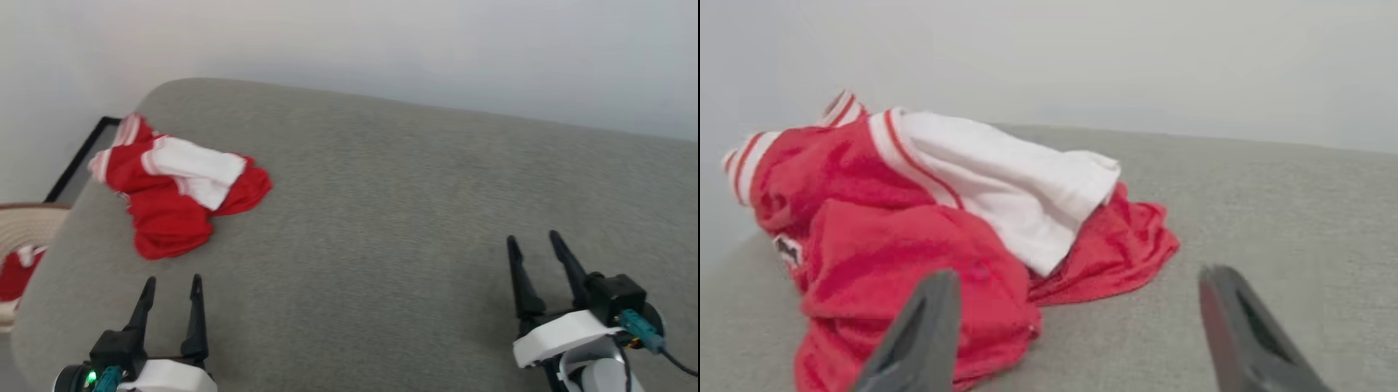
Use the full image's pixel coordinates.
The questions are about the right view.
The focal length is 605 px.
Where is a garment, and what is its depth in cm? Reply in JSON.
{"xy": [944, 236], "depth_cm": 26.8}
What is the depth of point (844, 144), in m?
0.297
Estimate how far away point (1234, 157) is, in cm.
47.1
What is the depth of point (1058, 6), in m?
0.621
